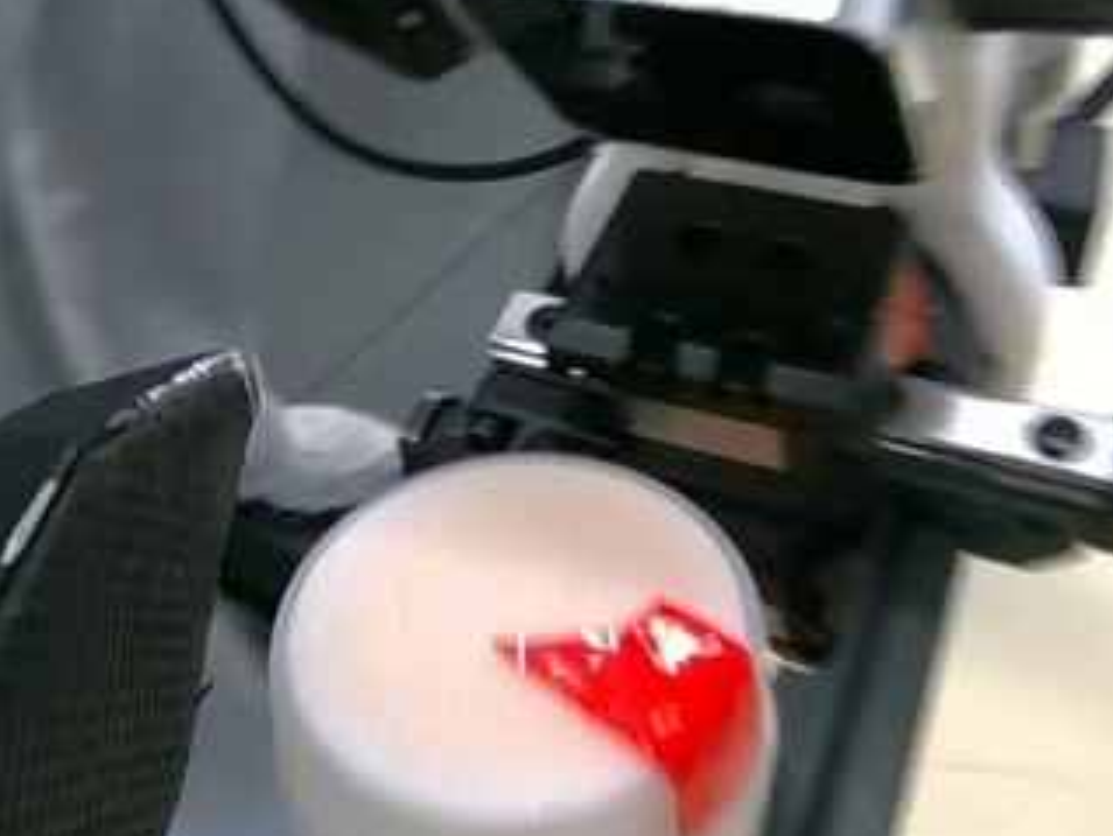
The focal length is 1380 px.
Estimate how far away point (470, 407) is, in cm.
16.4
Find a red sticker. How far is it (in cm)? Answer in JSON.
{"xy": [659, 680], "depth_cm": 9.8}
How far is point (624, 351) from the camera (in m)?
0.15
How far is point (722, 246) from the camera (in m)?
0.16
